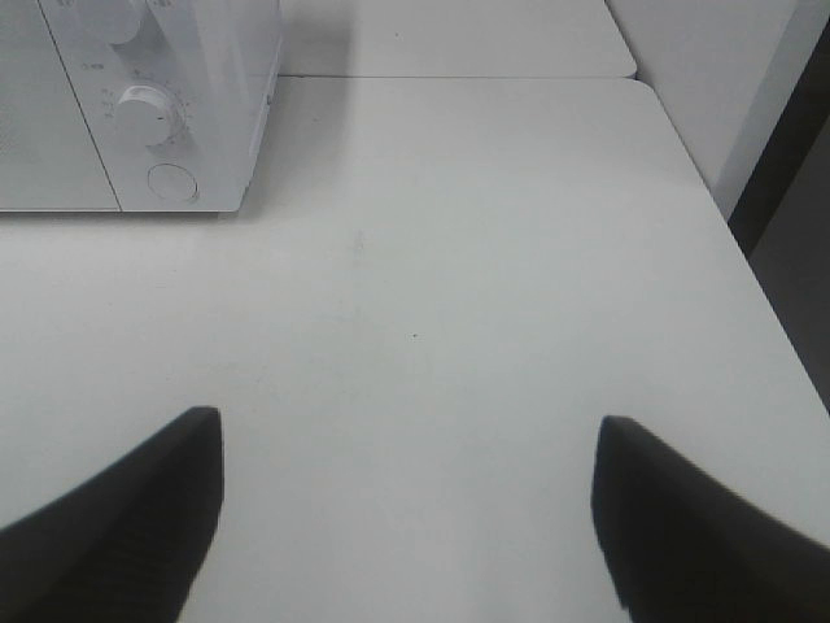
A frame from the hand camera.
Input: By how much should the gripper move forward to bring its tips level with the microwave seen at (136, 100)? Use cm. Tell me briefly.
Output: 33.7 cm ahead.
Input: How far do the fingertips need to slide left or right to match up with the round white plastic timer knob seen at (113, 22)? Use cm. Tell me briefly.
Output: That's 17.1 cm left.
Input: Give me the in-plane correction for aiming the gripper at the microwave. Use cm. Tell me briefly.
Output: Slide 17.2 cm left and 3.5 cm up.
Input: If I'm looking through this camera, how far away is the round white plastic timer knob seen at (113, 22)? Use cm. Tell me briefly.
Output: 38.3 cm.
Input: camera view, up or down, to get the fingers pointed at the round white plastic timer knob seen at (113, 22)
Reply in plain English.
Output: Up, toward the round white plastic timer knob seen at (113, 22).
